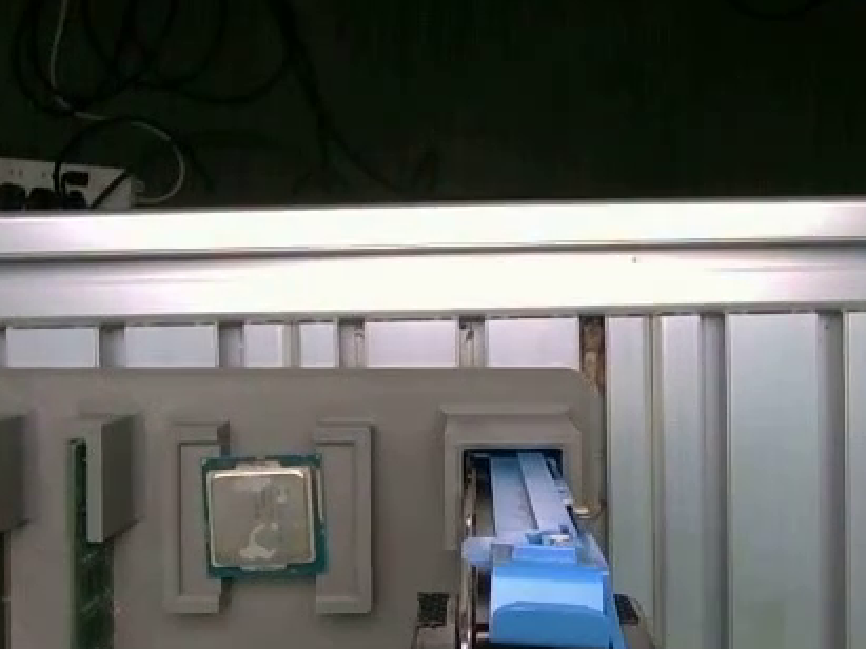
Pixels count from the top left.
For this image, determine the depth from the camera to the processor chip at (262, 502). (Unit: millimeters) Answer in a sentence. The distance from the camera to the processor chip at (262, 502) is 256 millimeters.
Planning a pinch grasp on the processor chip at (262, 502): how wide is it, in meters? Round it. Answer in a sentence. The true width of the processor chip at (262, 502) is 0.04 meters.
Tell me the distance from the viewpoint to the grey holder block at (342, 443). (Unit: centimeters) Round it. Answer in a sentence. The range from the camera to the grey holder block at (342, 443) is 26 centimeters.
